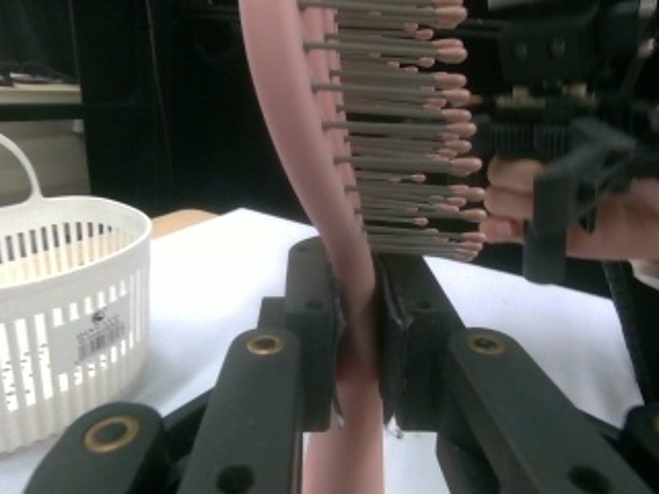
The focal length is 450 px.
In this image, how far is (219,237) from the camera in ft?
1.796

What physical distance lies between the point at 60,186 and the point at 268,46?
1711 millimetres

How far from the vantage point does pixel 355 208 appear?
86 millimetres

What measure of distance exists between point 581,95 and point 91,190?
134.4 centimetres

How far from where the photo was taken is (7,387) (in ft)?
0.683

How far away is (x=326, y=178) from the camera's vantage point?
0.080 meters

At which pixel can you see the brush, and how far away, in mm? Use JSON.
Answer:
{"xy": [355, 206], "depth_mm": 86}

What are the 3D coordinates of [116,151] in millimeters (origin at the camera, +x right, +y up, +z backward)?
(-644, 289, -1314)

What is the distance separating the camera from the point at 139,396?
27.7 centimetres

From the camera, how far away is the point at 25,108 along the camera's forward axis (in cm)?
113.8

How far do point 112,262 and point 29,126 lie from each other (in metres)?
1.453

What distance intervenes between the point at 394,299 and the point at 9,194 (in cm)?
168.5

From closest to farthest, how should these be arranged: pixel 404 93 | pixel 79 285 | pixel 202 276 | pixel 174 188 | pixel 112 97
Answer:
pixel 404 93 → pixel 79 285 → pixel 202 276 → pixel 112 97 → pixel 174 188

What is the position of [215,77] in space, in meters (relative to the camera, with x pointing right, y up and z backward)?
(-0.348, 0.517, -1.340)

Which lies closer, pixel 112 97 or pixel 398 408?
pixel 398 408

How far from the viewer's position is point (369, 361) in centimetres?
9.1

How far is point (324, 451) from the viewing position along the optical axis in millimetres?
92

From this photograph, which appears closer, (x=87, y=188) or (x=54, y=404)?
(x=54, y=404)
